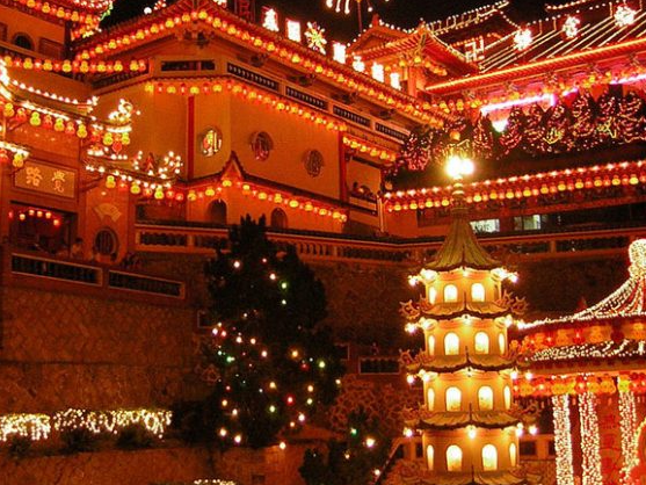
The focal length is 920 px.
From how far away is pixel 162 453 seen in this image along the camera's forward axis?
16.9 meters

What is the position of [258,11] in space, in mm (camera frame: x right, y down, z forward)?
(-2074, -7392, 28984)

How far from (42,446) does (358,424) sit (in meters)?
5.58

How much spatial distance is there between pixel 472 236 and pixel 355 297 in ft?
34.5

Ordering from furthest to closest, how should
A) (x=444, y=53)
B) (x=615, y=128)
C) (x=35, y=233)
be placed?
(x=444, y=53) → (x=615, y=128) → (x=35, y=233)

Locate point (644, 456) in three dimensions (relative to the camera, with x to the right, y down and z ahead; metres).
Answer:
(5.97, 3.97, 17.35)

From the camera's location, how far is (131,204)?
917 inches

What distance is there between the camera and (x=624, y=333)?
50.8ft

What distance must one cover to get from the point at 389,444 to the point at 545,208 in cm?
1707

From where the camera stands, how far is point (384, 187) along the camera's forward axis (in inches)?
1331

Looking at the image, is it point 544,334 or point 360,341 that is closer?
point 544,334

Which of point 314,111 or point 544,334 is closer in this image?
point 544,334

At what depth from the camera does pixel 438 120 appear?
119 ft

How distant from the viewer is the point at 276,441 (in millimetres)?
17524

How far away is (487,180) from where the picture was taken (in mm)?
30554

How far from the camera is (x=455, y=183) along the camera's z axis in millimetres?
14779

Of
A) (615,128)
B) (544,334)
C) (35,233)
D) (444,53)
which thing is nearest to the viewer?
(544,334)

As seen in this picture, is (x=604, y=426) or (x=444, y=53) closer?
(x=604, y=426)

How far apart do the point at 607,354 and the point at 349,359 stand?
719 centimetres

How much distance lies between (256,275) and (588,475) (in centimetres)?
705

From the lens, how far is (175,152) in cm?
2720

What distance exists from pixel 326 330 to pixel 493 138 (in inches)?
616

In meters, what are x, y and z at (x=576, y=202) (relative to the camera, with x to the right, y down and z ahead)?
(8.24, -1.31, 29.95)
